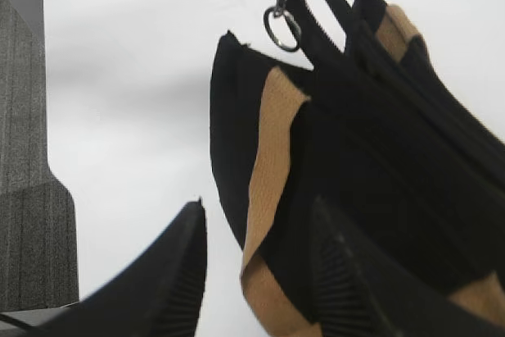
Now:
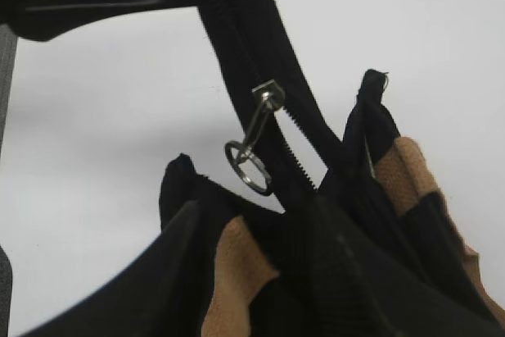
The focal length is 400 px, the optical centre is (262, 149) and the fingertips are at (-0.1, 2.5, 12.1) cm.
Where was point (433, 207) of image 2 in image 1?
[418, 49]
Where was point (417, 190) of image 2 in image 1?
[404, 38]
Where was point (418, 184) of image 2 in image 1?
[405, 34]
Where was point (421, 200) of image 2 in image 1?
[409, 44]
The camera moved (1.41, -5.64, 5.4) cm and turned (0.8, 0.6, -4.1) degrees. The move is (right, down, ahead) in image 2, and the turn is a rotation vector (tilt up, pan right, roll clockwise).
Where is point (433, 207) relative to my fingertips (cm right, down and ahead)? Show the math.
Match in image 1: (418, 49)
Lens distortion: small
With the camera's turn undone = (418, 49) rotated by (-0.8, -0.6, 4.1) degrees = (419, 66)
Parallax in y = 66 - 207 = -141 px
Pixels from centre = 66 - 149 = -83 px
Depth = (focal length · move down - pixels from centre · move ahead) / parallax = (400 · (-5.64) - (-83) · 5.4) / (-141) = (-2256 - (-448.2)) / (-141) = -1807.8 / (-141) = 12.8 cm
Right of the camera = (x - centre x) · depth / focal length = (433 - 262) · 12.8 / 400 = 5.5 cm
Down from the camera = (y - centre y) · depth / focal length = (207 - 149) · 12.8 / 400 = 1.9 cm
From the fingertips = (right, down, depth) - fingertips = (5.5, 1.9, 12.8) - (-0.1, 2.5, 12.1) = (5.6, -0.6, 0.7) cm
Between the fingers? no
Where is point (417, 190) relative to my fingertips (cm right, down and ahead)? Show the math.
Match in image 1: (404, 38)
Lens distortion: small
With the camera's turn undone = (404, 38) rotated by (-0.8, -0.6, 4.1) degrees = (406, 55)
Parallax in y = 55 - 190 = -135 px
Pixels from centre = 55 - 149 = -94 px
Depth = (focal length · move down - pixels from centre · move ahead) / parallax = (400 · (-5.64) - (-94) · 5.4) / (-135) = (-2256 - (-507.6)) / (-135) = -1748.4 / (-135) = 13.0 cm
Right of the camera = (x - centre x) · depth / focal length = (417 - 262) · 13.0 / 400 = 5.0 cm
Down from the camera = (y - centre y) · depth / focal length = (190 - 149) · 13.0 / 400 = 1.3 cm
From the fingertips = (right, down, depth) - fingertips = (5.0, 1.3, 13.0) - (-0.1, 2.5, 12.1) = (5.1, -1.2, 0.9) cm
Between the fingers? no
